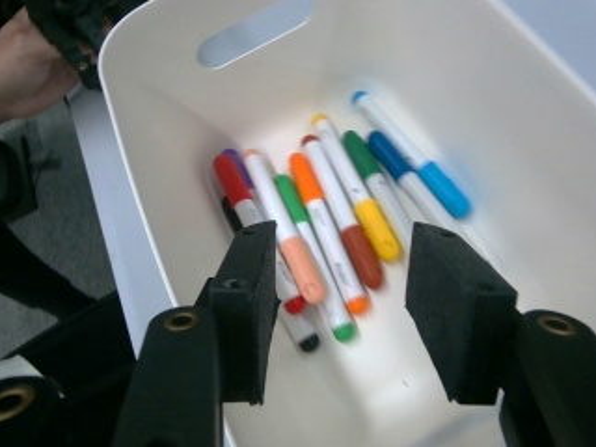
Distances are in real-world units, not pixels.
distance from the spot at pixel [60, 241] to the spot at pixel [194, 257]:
45.5 in
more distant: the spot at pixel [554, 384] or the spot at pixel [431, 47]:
the spot at pixel [431, 47]
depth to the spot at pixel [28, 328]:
42.9 in
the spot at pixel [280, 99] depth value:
12.5 in
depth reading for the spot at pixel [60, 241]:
46.1 in
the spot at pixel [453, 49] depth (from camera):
9.2 in
